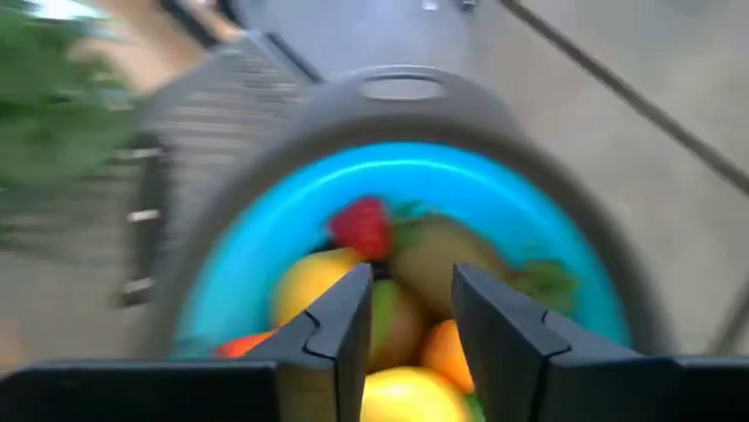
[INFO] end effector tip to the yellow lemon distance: 0.081 meters
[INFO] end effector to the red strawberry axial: 0.066 meters
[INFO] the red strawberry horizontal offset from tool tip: 0.019 meters left
